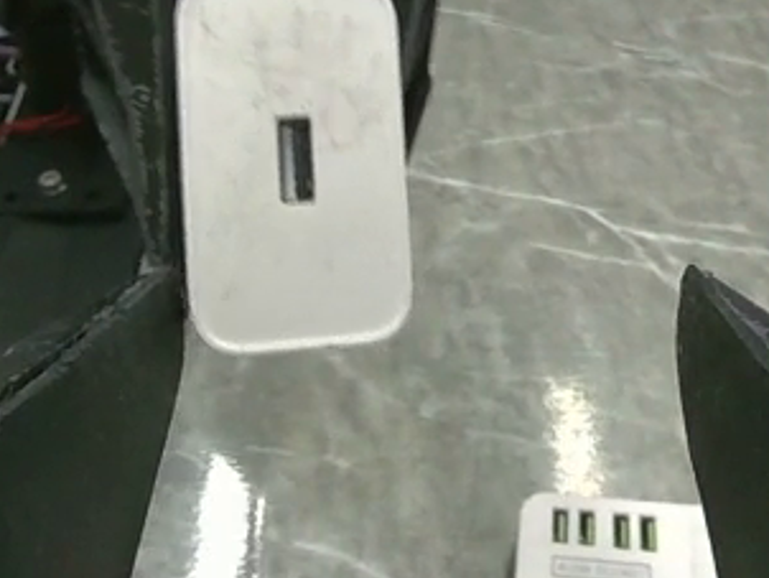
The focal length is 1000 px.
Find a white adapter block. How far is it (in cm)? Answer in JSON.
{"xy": [283, 54], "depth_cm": 14.3}
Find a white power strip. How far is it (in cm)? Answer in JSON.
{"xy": [612, 571], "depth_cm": 34.6}
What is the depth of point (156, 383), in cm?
13.7
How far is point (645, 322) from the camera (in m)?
0.45
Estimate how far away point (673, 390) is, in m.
0.43
